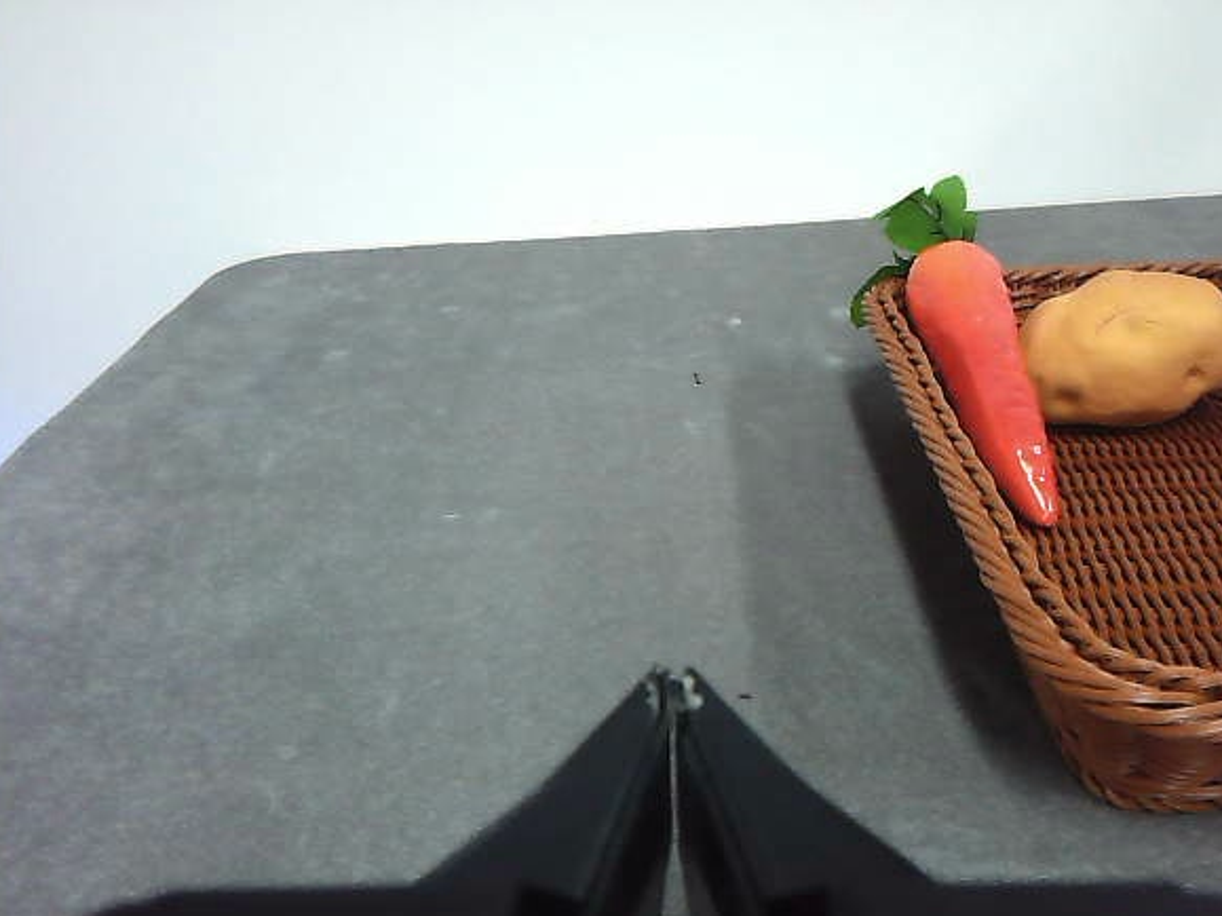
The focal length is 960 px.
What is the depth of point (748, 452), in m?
0.428
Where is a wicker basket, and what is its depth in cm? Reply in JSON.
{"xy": [1170, 611], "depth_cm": 31.1}
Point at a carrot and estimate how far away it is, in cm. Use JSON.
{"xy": [959, 300], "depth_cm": 38.9}
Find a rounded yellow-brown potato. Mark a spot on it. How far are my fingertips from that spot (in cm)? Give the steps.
Where the fingertips would meet: at (672, 701), depth ~ 13.3 cm
Rounded yellow-brown potato: at (1128, 349), depth ~ 37.6 cm
Forward = object depth - fingertip depth = 37.6 - 13.3 = 24.3 cm
Right of the fingertips ~ 17.8 cm
Down from the fingertips ~ -8.9 cm
Total distance = sqrt(forward**2 + right**2 + down**2) = sqrt(24.3**2 + 17.8**2 + (-8.9)**2) = 31.4 cm
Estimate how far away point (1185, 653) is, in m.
0.294
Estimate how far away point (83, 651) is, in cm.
32.8
